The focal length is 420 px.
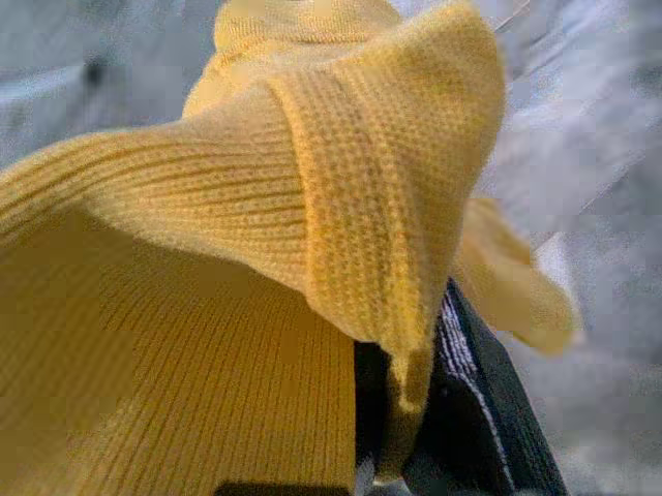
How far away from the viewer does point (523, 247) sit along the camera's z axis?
15.3cm

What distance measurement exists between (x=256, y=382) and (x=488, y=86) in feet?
0.191

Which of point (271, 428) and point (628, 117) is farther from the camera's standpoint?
point (628, 117)

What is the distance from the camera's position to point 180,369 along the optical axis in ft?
0.208

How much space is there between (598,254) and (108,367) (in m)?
0.773

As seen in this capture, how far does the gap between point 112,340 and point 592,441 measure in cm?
76.4

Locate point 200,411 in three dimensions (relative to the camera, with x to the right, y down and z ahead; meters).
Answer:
(-0.019, 0.025, 0.061)

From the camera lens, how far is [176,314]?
0.066 meters

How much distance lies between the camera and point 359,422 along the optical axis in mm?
63

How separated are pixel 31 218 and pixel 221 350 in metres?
0.032

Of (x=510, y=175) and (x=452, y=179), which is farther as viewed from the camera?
(x=510, y=175)

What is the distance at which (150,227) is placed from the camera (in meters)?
0.058

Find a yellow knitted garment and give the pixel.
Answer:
(237,269)

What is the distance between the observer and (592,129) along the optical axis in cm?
70.8

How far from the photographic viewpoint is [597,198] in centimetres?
68.9

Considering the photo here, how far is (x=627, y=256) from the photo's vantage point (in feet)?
2.209

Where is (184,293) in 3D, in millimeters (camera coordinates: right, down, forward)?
(-23, 8, 67)
